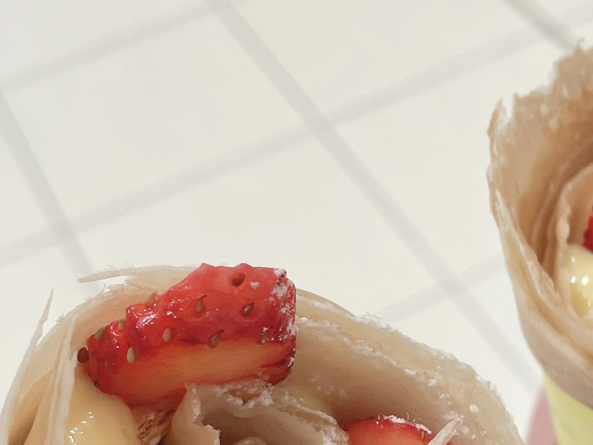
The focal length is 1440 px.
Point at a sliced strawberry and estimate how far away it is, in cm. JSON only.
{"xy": [197, 335], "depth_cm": 23.8}
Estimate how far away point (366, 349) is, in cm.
26.5
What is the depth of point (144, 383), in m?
0.244
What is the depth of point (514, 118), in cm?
33.2
